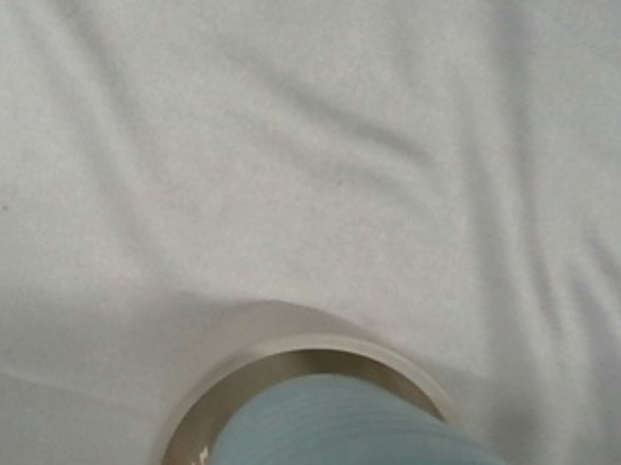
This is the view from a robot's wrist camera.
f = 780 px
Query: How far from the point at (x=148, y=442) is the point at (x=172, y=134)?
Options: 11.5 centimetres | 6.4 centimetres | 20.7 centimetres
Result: 11.5 centimetres
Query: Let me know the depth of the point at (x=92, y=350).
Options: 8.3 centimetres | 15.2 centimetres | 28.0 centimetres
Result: 28.0 centimetres
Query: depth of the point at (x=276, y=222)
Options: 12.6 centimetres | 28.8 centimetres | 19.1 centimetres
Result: 28.8 centimetres
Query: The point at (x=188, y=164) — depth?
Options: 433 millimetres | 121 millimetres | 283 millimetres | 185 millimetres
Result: 283 millimetres
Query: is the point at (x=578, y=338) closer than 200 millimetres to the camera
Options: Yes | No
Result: No
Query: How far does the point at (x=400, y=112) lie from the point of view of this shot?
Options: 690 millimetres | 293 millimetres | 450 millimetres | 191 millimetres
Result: 293 millimetres
